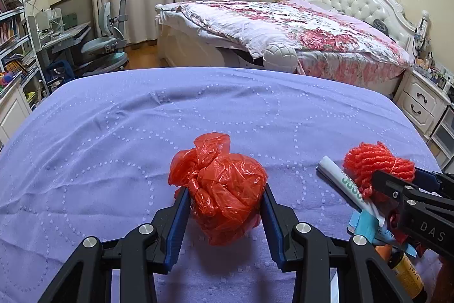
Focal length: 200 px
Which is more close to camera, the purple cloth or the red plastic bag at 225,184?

The red plastic bag

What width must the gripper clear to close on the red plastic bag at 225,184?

About 4.7 cm

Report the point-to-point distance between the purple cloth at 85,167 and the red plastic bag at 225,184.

About 16.0 cm

